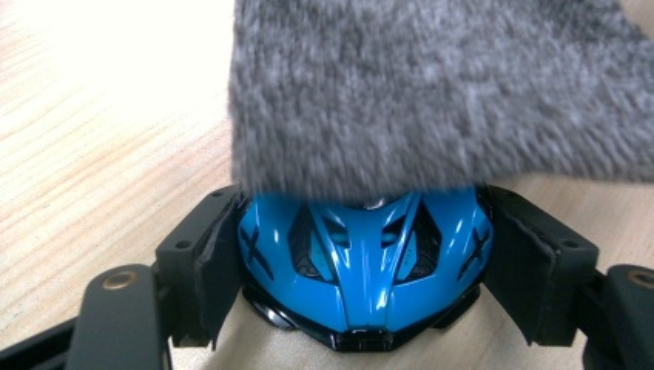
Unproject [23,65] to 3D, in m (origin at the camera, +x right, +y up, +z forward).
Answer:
(-0.134, 0.053, 0.147)

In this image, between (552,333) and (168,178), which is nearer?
(552,333)

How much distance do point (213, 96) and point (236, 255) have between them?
0.084m

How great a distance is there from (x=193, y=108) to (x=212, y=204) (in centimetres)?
7.1

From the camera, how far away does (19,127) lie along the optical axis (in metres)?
0.130

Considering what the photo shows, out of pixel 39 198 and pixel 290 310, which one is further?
pixel 39 198

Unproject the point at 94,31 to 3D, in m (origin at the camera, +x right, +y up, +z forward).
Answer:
(-0.112, 0.074, 0.160)

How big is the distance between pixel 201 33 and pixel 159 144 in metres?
0.066

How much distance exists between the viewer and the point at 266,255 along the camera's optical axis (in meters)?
0.076

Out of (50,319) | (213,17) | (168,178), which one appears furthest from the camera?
(213,17)

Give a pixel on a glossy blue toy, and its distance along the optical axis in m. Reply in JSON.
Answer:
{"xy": [366, 262], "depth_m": 0.074}

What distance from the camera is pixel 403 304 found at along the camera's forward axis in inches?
2.86

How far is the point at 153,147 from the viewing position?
0.126 meters

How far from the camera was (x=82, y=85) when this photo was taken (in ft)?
0.464

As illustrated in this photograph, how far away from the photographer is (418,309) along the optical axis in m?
0.073

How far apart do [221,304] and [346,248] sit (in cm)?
2.9

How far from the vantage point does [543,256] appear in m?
0.064

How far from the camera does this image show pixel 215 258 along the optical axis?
68mm
